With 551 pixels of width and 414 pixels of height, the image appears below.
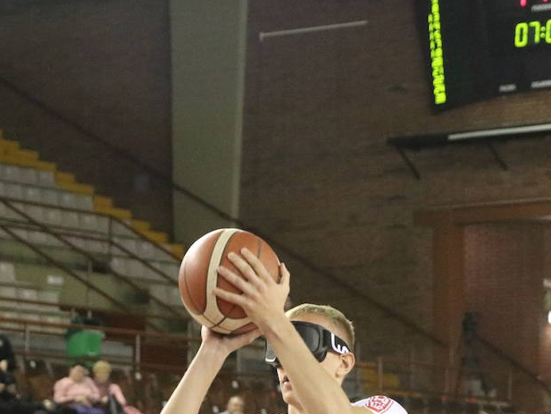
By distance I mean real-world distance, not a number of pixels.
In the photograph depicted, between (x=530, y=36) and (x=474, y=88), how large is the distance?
3.61 feet

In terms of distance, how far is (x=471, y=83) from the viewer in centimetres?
2234

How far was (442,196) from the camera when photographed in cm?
2306

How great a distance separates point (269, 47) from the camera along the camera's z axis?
24.3 metres

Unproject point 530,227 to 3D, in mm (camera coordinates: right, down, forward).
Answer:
(3964, 319, 26793)

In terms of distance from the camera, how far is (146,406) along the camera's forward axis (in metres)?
18.8

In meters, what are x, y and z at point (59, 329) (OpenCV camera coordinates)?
(-2.59, 1.47, 20.93)

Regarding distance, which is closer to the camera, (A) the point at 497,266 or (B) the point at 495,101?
(B) the point at 495,101

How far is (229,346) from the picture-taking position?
412 cm

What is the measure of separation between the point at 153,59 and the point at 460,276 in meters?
5.65

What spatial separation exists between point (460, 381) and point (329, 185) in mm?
3265

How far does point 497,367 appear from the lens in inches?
972

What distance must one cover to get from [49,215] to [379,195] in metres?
4.49

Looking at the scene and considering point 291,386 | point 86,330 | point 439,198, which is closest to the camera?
point 291,386

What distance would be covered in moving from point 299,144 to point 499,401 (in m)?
4.52

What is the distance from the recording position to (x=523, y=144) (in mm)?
22332

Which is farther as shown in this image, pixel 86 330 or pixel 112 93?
pixel 112 93

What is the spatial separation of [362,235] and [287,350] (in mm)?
19819

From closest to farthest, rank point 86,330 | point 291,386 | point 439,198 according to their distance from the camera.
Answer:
point 291,386, point 86,330, point 439,198

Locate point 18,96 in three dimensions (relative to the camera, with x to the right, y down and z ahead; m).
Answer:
(-3.87, -1.67, 26.30)

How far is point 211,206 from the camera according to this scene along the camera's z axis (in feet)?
81.0

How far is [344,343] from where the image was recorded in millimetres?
4474

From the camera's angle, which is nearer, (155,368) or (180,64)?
(155,368)
